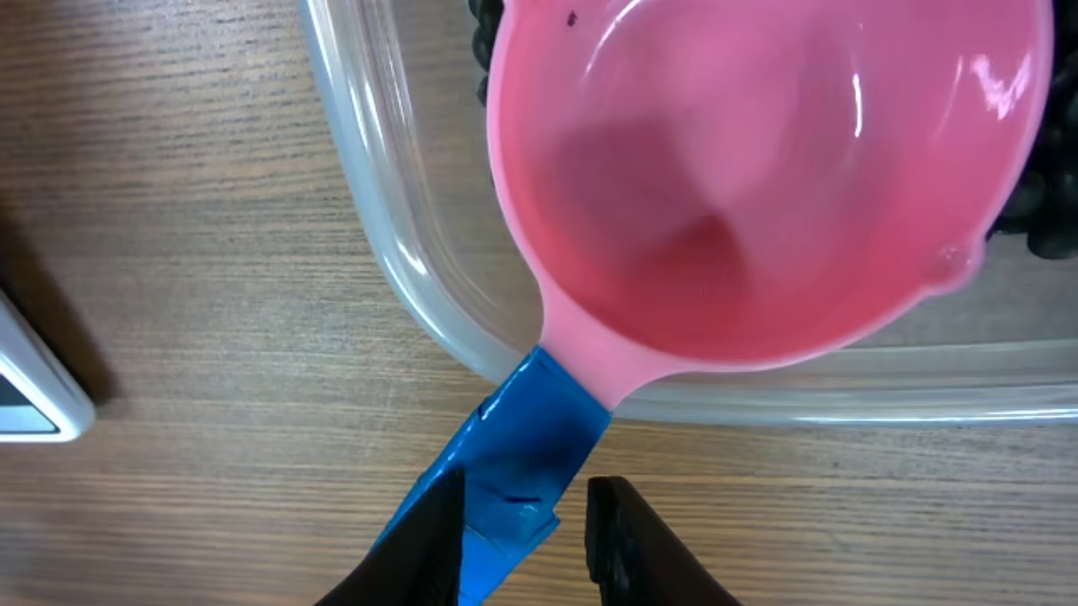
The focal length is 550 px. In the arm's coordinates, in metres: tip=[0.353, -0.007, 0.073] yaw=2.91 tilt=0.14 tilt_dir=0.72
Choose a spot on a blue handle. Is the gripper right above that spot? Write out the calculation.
Blue handle: at (522, 445)
Going straight down, the gripper lands at: (532, 502)
Error right in the image ~ -0.003 m
Error up in the image ~ 0.011 m
Image right, in the arm's axes = (cos(yaw), sin(yaw)) = (cos(2.91), sin(2.91)) = (-0.973, 0.230)
Image up, in the arm's axes = (-sin(yaw), cos(yaw)) = (-0.230, -0.973)
Move = error right * image right + error up * image up = -0.003 * (-0.973, 0.230) + 0.011 * (-0.230, -0.973) = (0.000, -0.011) m
Target = tip + move = (0.353, -0.007) + (0.000, -0.011) = (0.353, -0.018) m
Length of the move = sqrt(0.000**2 + (-0.011)**2) = 0.011 m
Lined up (within 0.02 m)? 0.011 < 0.02, so yes
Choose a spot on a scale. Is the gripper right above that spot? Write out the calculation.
Scale: at (46, 406)
Going straight down, the gripper lands at: (532, 502)
Error right in the image ~ -0.190 m
Error up in the image ~ -0.058 m, after correcting for the viewing angle (in raw pixels, the point is above the landing spot)
Image right, in the arm's axes = (cos(yaw), sin(yaw)) = (cos(2.91), sin(2.91)) = (-0.973, 0.230)
Image up, in the arm's axes = (-sin(yaw), cos(yaw)) = (-0.230, -0.973)
Move = error right * image right + error up * image up = -0.190 * (-0.973, 0.230) + (-0.058) * (-0.230, -0.973) = (0.198, 0.013) m
Target = tip + move = (0.353, -0.007) + (0.198, 0.013) = (0.551, 0.006) m
Length of the move = sqrt(0.198**2 + 0.013**2) = 0.198 m
Lined up (within 0.02 m)? 0.198 >= 0.02, so no
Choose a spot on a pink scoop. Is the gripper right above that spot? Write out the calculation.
Pink scoop: at (758, 150)
Going straight down, the gripper lands at: (532, 502)
Error right in the image ~ 0.044 m
Error up in the image ~ 0.046 m
Image right, in the arm's axes = (cos(yaw), sin(yaw)) = (cos(2.91), sin(2.91)) = (-0.973, 0.230)
Image up, in the arm's axes = (-sin(yaw), cos(yaw)) = (-0.230, -0.973)
Move = error right * image right + error up * image up = 0.044 * (-0.973, 0.230) + 0.046 * (-0.230, -0.973) = (-0.053, -0.035) m
Target = tip + move = (0.353, -0.007) + (-0.053, -0.035) = (0.300, -0.042) m
Length of the move = sqrt((-0.053)**2 + (-0.035)**2) = 0.064 m
Lined up (within 0.02 m)? 0.064 >= 0.02, so no
